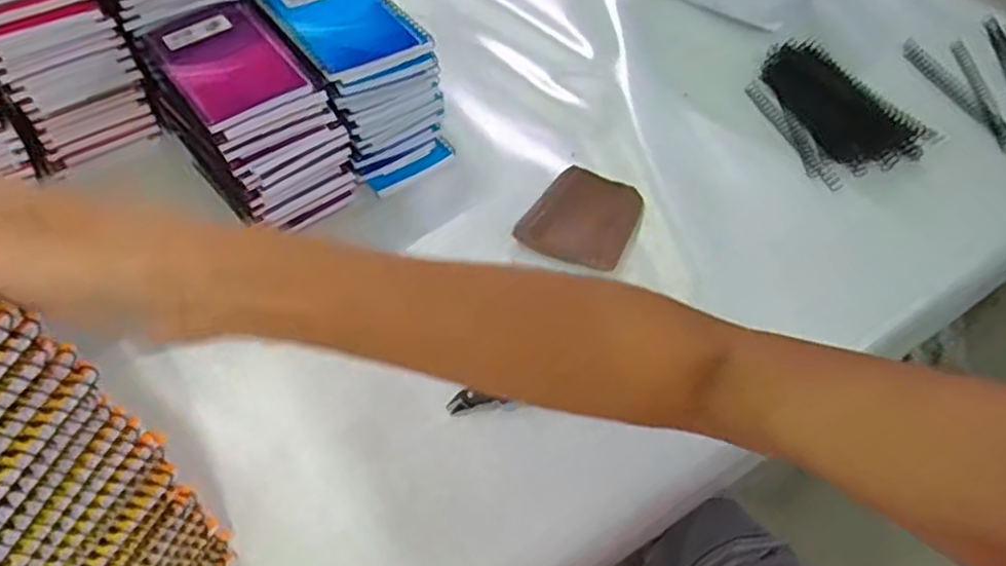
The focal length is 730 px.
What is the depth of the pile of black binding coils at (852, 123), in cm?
71.5
